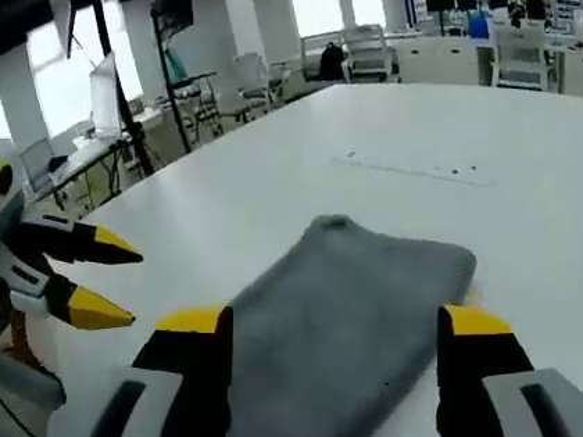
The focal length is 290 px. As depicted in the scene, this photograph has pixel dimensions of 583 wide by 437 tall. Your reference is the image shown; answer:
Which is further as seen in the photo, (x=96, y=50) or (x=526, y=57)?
(x=96, y=50)

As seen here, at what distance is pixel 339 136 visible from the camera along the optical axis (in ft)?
2.037

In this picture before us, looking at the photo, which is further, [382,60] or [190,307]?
[382,60]

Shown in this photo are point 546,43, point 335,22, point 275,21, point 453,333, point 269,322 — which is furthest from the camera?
point 335,22

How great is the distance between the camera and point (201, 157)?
0.748 metres

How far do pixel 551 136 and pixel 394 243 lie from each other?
0.445 metres

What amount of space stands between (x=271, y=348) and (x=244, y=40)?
480.6cm

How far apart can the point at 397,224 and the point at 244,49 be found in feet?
15.455

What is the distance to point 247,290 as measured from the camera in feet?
1.003

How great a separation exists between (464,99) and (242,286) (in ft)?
2.410

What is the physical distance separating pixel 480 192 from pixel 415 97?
531mm

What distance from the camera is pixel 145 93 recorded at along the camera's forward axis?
3.926m

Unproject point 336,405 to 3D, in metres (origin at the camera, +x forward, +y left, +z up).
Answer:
(0.181, -0.028, -0.138)

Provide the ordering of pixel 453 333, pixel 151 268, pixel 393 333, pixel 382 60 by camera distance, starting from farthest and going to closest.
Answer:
pixel 382 60, pixel 151 268, pixel 393 333, pixel 453 333

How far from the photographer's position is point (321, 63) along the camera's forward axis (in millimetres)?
2606

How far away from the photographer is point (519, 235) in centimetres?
25.6

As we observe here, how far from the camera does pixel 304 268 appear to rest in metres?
0.304

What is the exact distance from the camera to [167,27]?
62.67 inches

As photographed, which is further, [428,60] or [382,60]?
[382,60]

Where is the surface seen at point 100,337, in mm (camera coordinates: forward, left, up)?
(292, 243, -157)

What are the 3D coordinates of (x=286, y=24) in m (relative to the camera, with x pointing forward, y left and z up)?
(4.011, 0.157, 3.106)

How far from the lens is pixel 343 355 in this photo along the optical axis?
0.213m

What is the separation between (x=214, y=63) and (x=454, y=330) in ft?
17.137
